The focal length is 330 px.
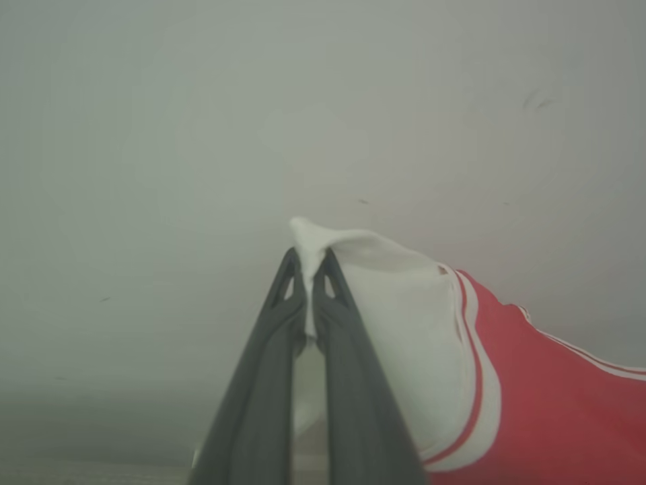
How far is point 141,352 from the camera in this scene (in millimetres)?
314

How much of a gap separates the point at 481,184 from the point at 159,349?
315 millimetres

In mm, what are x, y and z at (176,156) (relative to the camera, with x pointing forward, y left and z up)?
(233, 104, 61)

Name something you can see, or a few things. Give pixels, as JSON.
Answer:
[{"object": "white sleeve", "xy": [406, 316]}]

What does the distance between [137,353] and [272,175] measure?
22.2 centimetres

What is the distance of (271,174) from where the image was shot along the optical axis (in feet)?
0.79

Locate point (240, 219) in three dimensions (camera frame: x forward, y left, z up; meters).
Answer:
(0.255, 0.063, 0.017)

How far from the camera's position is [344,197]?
0.809 ft

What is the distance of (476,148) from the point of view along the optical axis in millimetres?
231

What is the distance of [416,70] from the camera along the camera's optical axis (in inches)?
8.23

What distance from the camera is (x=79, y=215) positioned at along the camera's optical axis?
25.3 centimetres

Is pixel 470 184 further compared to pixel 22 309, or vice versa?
pixel 22 309

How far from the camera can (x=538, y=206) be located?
0.25 metres

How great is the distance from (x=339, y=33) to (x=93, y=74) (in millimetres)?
162

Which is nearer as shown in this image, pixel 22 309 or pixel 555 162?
pixel 555 162

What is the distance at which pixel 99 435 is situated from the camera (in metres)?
0.37

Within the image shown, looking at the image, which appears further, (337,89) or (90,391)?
(90,391)

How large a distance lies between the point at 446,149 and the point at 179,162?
0.19 m
